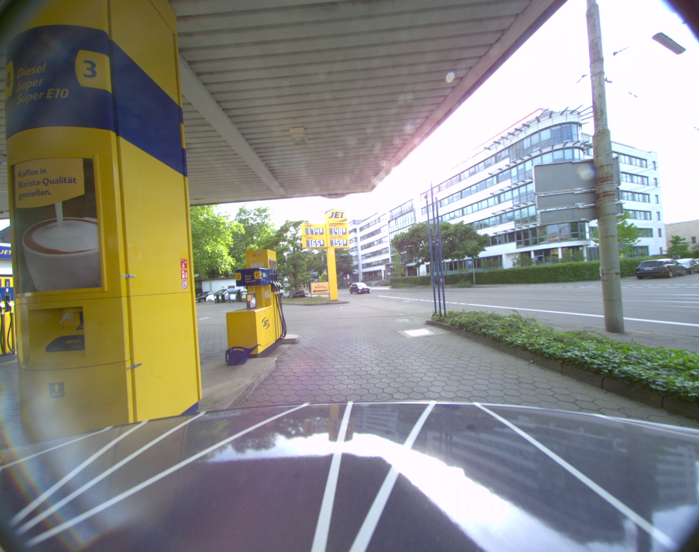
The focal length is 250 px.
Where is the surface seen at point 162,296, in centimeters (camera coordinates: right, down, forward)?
(-183, 17, 238)

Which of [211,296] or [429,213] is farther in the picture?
[211,296]

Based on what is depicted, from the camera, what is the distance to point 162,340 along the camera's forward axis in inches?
92.1

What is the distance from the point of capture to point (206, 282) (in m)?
35.6

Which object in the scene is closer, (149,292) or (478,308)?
(149,292)

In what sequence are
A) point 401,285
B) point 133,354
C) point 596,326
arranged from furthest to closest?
point 401,285
point 596,326
point 133,354

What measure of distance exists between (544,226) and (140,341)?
8.15m

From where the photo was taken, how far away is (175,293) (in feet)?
8.39

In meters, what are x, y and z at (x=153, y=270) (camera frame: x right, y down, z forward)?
(-1.85, -0.08, 2.30)

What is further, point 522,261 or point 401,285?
point 401,285

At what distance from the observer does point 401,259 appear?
61.3 metres

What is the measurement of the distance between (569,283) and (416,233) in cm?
1684

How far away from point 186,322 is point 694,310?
15.3m

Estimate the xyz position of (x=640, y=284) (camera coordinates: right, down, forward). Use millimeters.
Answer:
(21518, 434, 18254)

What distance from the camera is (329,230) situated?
68.4 ft

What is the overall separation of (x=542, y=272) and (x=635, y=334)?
22702 mm

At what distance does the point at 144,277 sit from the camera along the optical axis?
2.20m

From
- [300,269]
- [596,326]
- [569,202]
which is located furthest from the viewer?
[300,269]

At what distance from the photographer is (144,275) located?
7.23 feet

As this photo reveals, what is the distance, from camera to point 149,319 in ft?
7.28

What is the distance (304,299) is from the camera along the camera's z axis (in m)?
24.6

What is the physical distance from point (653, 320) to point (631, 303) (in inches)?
166

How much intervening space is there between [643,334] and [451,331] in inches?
199
